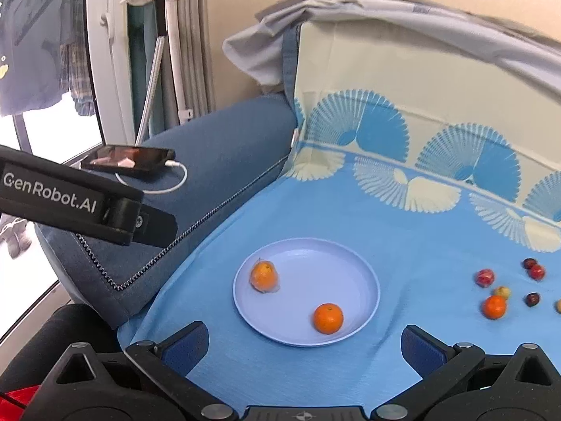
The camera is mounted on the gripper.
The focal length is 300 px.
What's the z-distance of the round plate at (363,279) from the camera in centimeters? Roughly 43 cm from the viewpoint.
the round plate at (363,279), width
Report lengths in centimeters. 20 cm wide.
